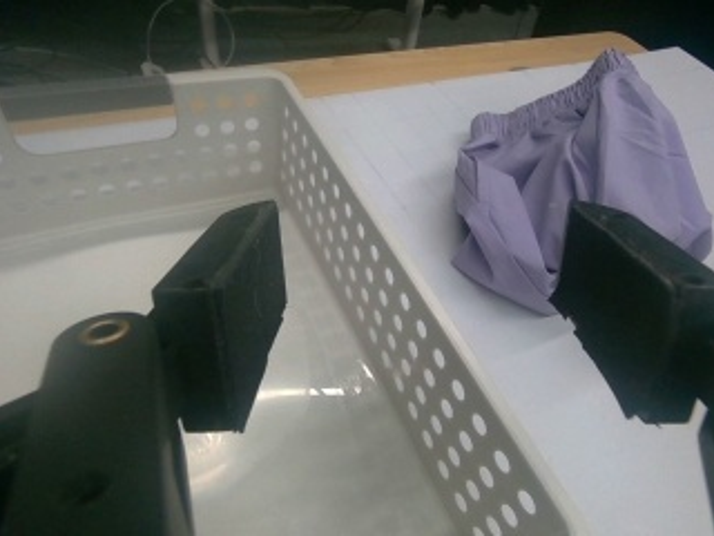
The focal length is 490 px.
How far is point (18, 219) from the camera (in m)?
0.269
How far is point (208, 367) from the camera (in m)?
0.077
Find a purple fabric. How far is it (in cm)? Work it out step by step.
Position in the image: (585, 146)
Opposite edges: (470, 224), (680, 145)
Size in pixels = sqrt((680 - 470)^2 + (224 - 145)^2) = 224 px
Physical size: about 13.9 cm
Depth = focal length * physical size / size in pixels = 490 * 13.9 / 224 = 30.4 cm
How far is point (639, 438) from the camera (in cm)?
26.2
